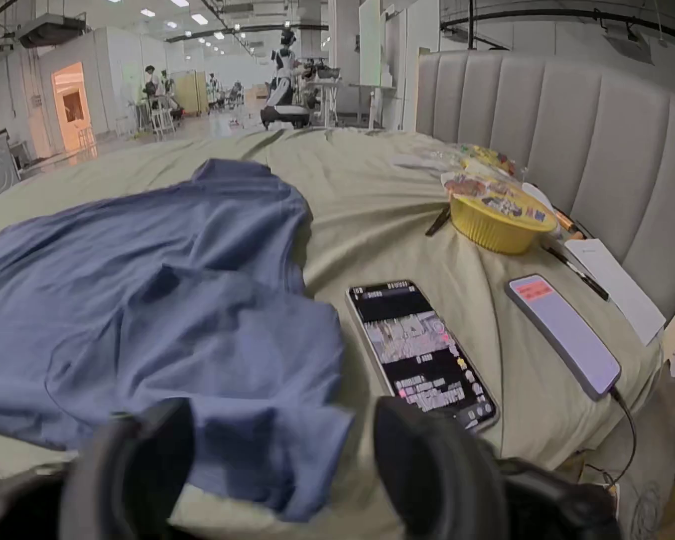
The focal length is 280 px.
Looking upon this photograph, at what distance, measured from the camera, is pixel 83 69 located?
11.296ft

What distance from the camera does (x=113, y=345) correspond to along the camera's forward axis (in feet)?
0.538

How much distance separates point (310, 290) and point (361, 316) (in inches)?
2.18

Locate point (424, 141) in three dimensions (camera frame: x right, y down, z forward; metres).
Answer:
(0.308, -0.429, 0.882)

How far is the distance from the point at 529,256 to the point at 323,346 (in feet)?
1.116

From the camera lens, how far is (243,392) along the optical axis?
153mm

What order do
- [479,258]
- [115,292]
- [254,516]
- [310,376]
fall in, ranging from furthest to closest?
1. [479,258]
2. [115,292]
3. [310,376]
4. [254,516]

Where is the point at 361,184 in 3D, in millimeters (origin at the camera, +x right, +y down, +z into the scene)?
(46, -150, 488)

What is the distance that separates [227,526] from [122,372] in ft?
0.425

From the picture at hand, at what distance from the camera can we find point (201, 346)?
0.175 m

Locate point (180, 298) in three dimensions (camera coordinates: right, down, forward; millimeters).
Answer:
(-127, 23, 205)

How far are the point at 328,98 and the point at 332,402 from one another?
15.184ft

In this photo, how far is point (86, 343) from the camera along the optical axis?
15.9 cm

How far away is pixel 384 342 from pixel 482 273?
0.544 ft

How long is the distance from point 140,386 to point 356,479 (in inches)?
5.82

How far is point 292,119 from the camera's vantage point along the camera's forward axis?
3599mm

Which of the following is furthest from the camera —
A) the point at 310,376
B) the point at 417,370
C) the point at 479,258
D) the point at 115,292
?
the point at 479,258

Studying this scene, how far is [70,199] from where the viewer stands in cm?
42.7

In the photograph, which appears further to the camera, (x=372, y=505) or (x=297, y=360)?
(x=297, y=360)

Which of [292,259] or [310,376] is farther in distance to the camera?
[292,259]

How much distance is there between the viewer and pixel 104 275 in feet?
0.784

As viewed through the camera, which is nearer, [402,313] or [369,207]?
[402,313]

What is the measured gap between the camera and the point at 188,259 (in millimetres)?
265
